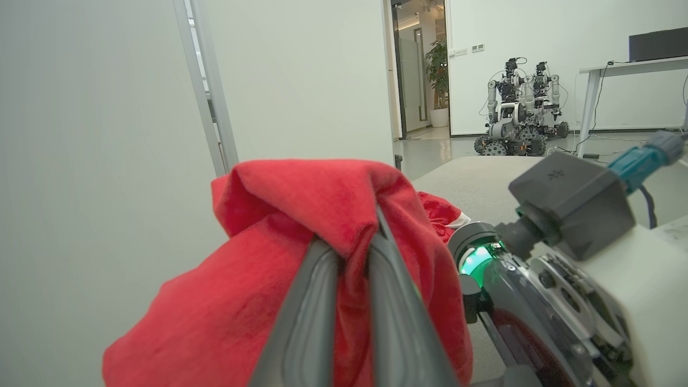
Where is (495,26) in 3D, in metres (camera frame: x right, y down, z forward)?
(1.900, -1.964, 3.227)

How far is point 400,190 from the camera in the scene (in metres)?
0.106

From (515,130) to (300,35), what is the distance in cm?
227.2

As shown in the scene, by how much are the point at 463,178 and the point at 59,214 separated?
3.635 ft

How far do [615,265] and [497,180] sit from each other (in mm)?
868

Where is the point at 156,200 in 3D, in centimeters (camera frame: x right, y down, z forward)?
(-49.1, 4.6, 67.3)

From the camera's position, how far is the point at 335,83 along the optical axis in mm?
1157

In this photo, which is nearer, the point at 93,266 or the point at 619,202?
the point at 619,202

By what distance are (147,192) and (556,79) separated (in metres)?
3.838

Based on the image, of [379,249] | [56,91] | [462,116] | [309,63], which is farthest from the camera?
[462,116]

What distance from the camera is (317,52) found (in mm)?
1071

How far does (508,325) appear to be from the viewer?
0.433 feet

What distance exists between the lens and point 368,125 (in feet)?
4.429

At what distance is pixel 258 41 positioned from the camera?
34.31 inches

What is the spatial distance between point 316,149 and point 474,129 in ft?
11.088

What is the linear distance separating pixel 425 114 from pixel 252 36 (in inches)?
173.55

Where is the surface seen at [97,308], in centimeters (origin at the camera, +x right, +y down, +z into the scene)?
(-58.2, 29.8, 58.7)

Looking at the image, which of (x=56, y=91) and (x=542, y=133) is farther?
(x=542, y=133)

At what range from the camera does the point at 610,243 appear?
3.51 inches

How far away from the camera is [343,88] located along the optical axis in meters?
1.196

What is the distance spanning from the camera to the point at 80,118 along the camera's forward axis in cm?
54.8

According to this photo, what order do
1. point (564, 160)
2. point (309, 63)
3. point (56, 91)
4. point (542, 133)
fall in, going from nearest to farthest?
point (564, 160) < point (56, 91) < point (309, 63) < point (542, 133)

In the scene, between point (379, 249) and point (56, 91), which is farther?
point (56, 91)
